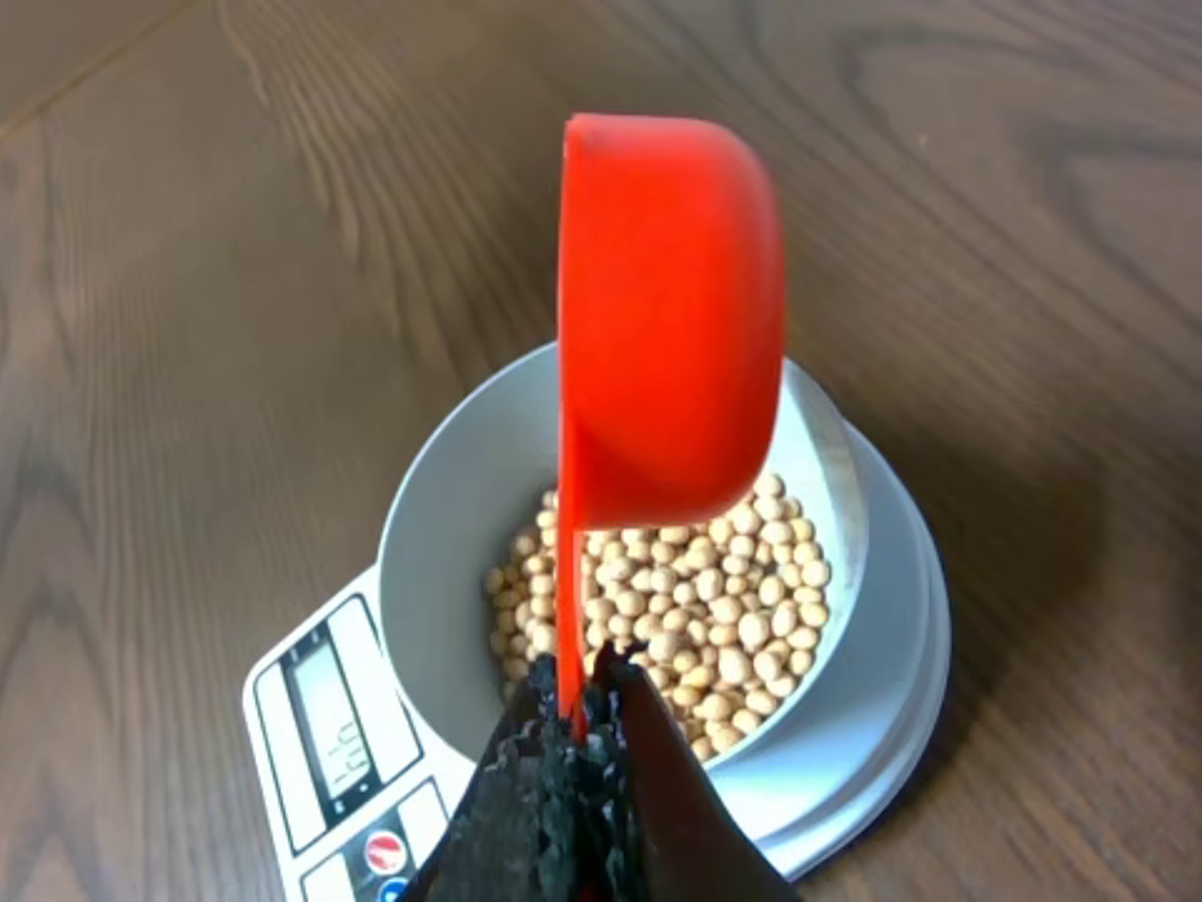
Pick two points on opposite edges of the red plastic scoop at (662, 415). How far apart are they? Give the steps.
Real span ≈ 2.5 cm
Endpoints: (561, 415), (771, 417)
Apparent span = √((771 − 561)² + (417 − 415)²) = 210 px
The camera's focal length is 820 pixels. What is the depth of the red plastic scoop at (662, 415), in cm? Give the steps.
Depth = focal length × real span / apparent span = 820 × 2.5 / 210 = 9.8 cm
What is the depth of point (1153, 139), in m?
0.289
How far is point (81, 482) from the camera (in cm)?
43.0
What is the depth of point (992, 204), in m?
0.300
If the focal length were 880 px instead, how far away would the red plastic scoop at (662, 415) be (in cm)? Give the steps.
Depth = focal length × real span / apparent span = 880 × 2.5 / 210 = 10.5 cm
